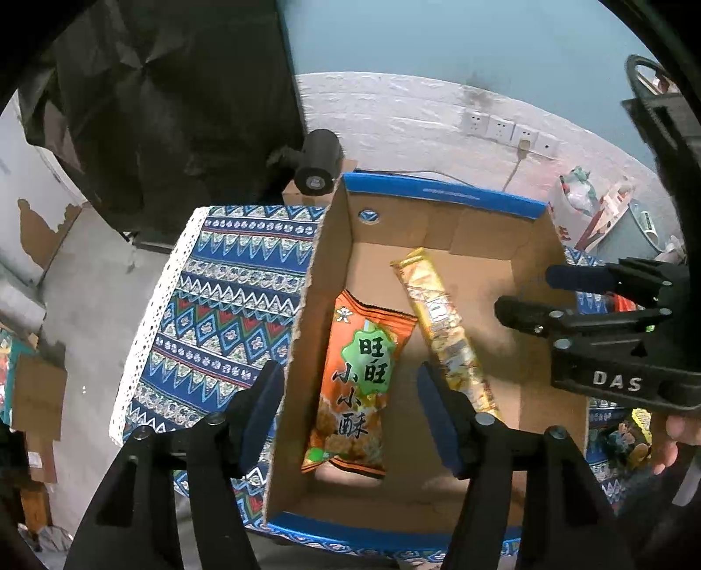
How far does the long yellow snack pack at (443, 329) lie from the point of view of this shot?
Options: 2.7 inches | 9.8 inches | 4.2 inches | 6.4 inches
9.8 inches
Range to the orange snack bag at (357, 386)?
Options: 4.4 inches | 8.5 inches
8.5 inches
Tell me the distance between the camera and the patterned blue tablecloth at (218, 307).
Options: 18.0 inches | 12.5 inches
12.5 inches
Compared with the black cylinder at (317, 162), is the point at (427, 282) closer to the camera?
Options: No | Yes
Yes
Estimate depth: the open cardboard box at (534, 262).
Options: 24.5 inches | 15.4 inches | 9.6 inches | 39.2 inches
9.6 inches
